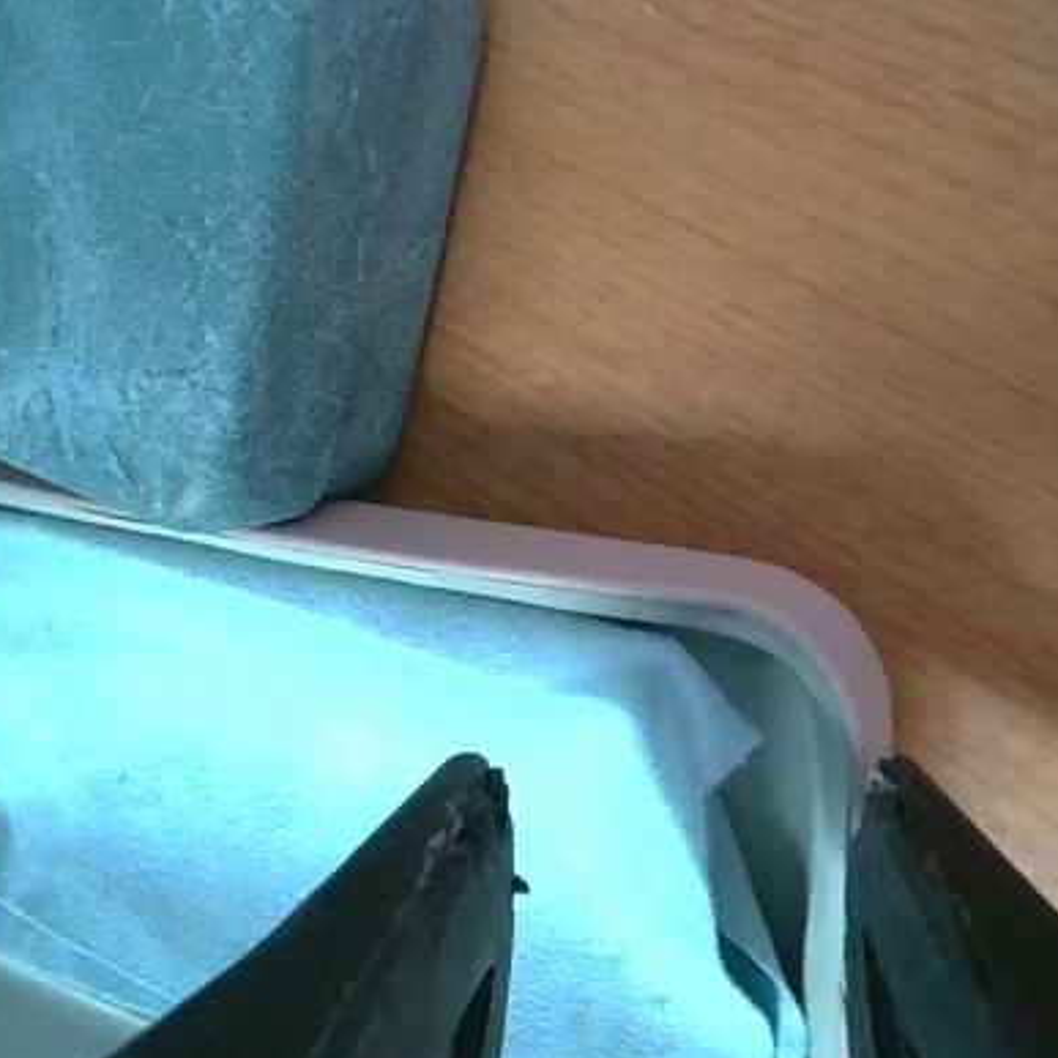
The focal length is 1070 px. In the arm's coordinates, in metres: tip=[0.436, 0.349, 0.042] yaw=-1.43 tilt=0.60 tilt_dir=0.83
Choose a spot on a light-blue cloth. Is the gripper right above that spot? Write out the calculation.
Light-blue cloth: pixel (192, 723)
Going straight down, the gripper lands at: (741, 742)
Error right in the image ≈ -0.077 m
Error up in the image ≈ -0.006 m
Image right, in the arm's axes = (cos(yaw), sin(yaw)) = (cos(-1.43), sin(-1.43)) = (0.140, -0.990)
Image up, in the arm's axes = (-sin(yaw), cos(yaw)) = (0.990, 0.140)
Move = error right × image right + error up × image up = -0.077 × (0.140, -0.990) + (-0.006) × (0.990, 0.140) = (-0.017, 0.075) m
Goal = tip + move = (0.436, 0.349) + (-0.017, 0.075) = (0.419, 0.424) m
Distance to move = √((-0.017)² + 0.075²) = 0.077 m
Lined up (within 0.02 m)? 0.077 ≥ 0.02, so no
